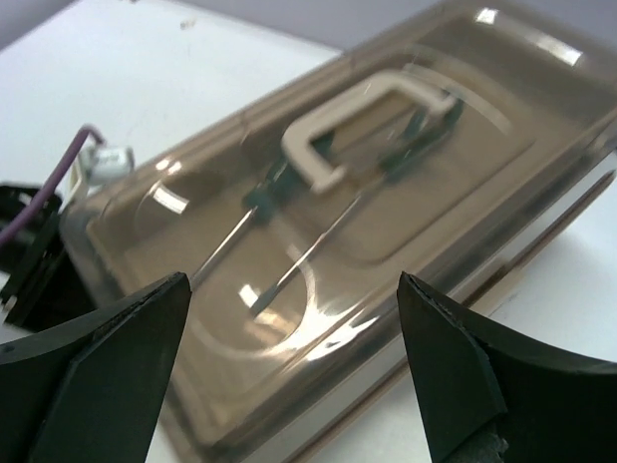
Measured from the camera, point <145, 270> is 266 mm away.
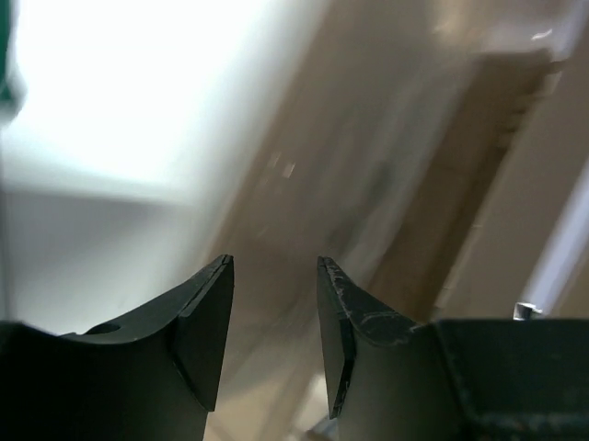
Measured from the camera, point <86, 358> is 45 mm away.
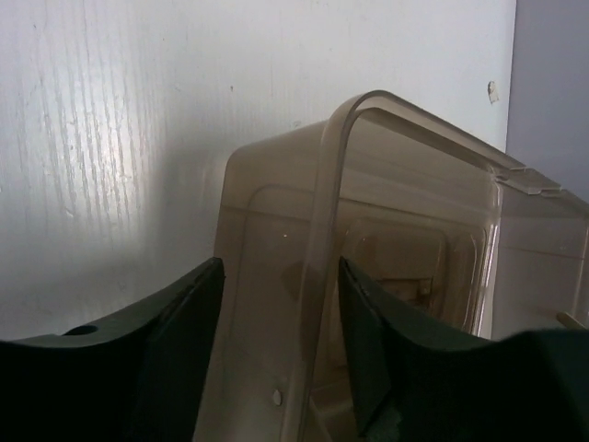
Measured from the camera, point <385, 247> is 314 mm away.
